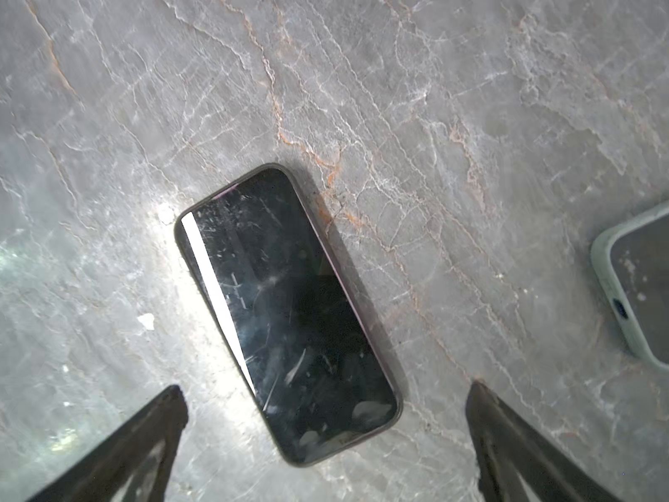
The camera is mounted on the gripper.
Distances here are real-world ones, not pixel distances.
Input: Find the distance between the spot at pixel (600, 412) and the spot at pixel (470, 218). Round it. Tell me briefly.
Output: Roughly 0.12 metres.
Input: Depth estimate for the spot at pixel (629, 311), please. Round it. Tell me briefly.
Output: 0.16 metres, roughly.
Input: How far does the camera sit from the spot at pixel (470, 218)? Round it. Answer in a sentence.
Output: The spot at pixel (470, 218) sits about 0.16 metres away.
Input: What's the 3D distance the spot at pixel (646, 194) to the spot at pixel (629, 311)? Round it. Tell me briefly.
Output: 0.06 metres
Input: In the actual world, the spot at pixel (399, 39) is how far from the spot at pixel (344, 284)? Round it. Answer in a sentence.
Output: My estimate is 0.13 metres.
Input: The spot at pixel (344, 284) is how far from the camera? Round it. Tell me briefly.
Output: 0.16 metres from the camera.
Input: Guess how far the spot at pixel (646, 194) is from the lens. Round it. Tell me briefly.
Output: 0.16 metres from the camera.
